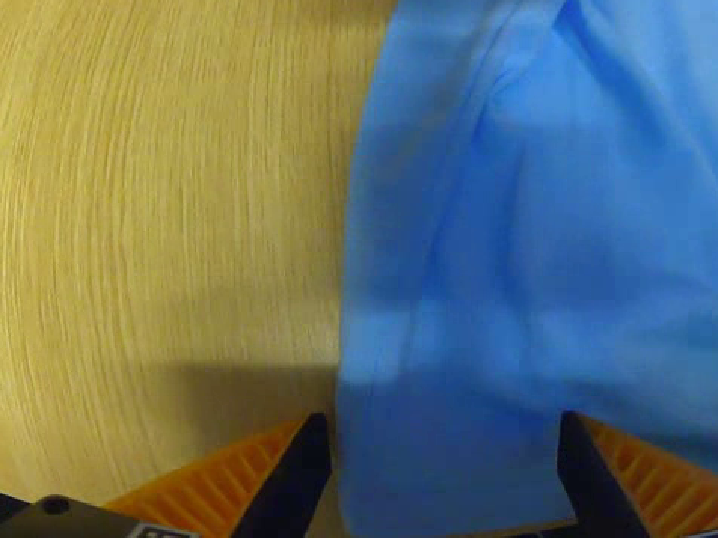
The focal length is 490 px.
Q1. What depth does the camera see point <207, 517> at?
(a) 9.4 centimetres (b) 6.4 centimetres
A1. a

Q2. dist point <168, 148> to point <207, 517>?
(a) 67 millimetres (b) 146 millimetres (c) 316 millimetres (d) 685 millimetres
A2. b

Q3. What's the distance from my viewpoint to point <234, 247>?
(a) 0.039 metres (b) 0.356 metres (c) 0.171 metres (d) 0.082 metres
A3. c

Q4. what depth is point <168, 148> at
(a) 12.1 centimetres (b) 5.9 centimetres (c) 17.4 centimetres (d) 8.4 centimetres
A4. c

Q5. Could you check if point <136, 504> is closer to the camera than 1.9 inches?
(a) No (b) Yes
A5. a

